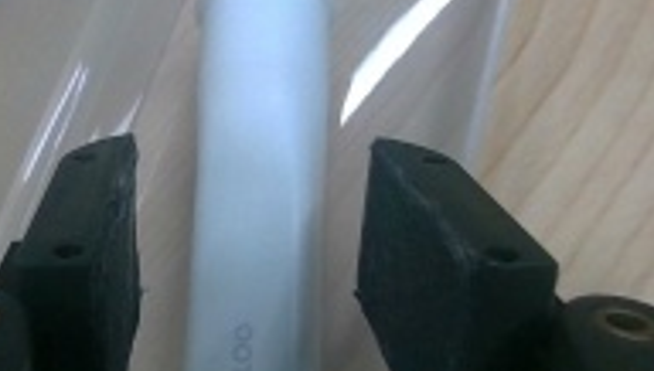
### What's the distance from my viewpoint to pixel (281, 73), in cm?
13.7

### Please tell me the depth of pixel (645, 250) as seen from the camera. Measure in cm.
13.4

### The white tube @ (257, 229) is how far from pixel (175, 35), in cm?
6.8

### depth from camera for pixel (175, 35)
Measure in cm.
16.2

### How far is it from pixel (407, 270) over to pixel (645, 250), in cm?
6.1

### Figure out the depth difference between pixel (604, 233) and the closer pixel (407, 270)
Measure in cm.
4.5

